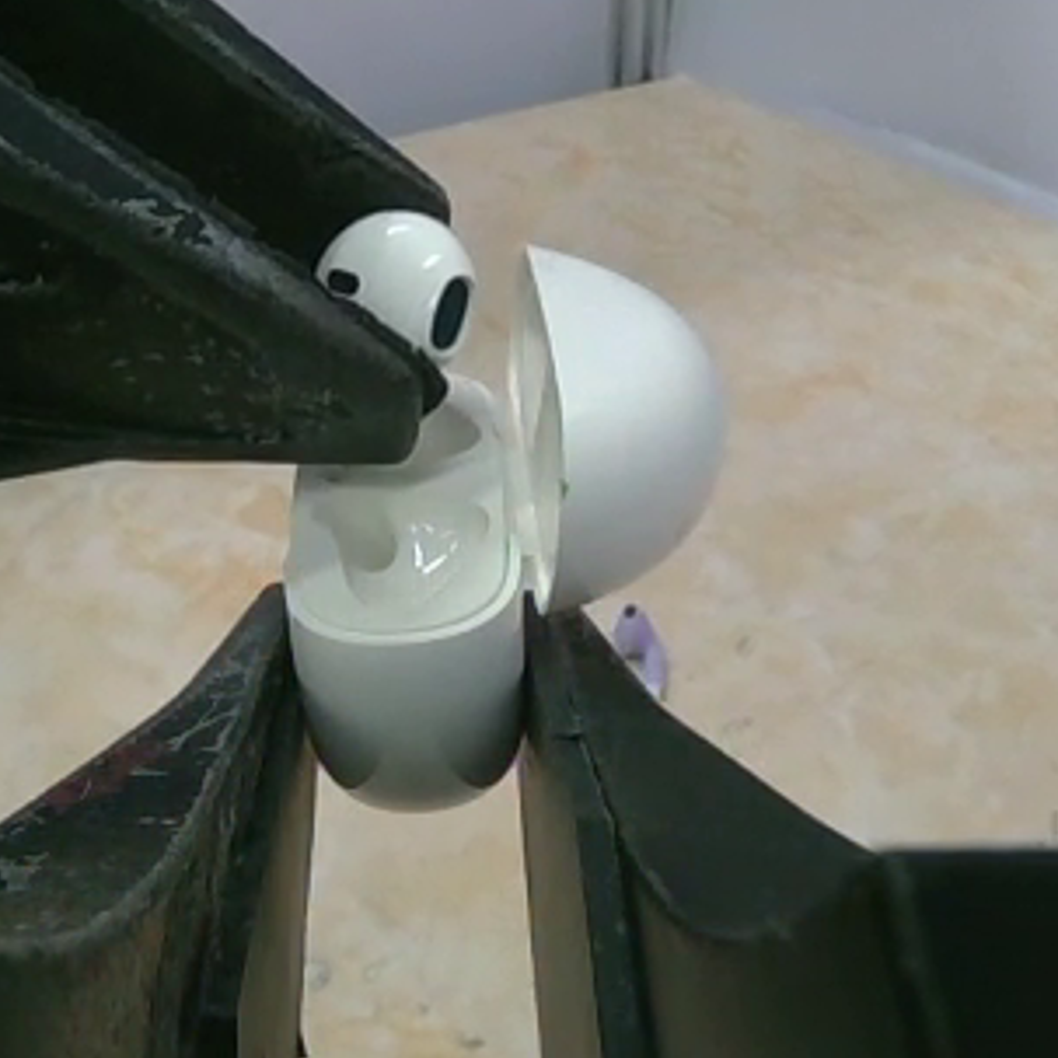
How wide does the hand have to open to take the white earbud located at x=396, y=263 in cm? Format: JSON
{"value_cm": 1.3}
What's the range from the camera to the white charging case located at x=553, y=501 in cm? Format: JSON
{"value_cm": 11.0}
